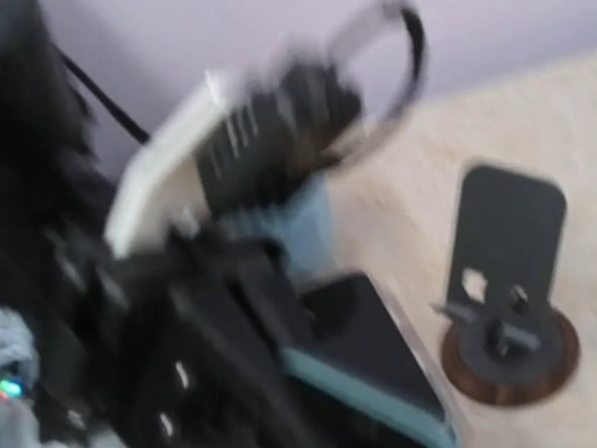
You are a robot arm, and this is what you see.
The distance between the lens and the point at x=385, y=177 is 63.9 centimeters.
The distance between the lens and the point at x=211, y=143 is 21.7 centimeters.
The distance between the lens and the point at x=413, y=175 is 63.4 centimeters.
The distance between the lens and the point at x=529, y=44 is 77.1 centimeters.
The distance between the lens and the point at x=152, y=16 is 64.3 centimeters.
